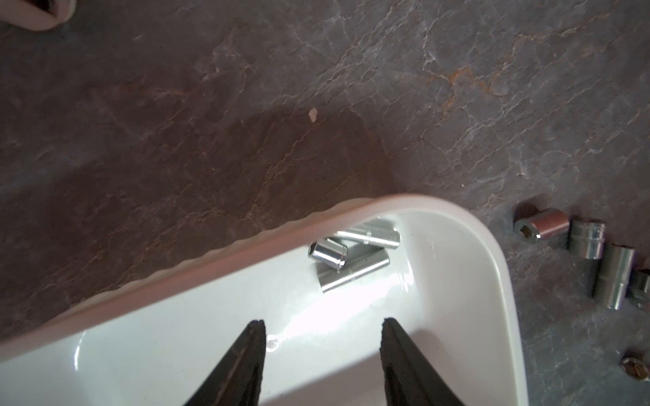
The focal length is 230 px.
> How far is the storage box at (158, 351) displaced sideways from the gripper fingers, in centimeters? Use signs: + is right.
-10.2
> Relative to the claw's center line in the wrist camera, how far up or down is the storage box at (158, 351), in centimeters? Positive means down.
5.4
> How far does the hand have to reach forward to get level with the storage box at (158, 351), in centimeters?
2.5
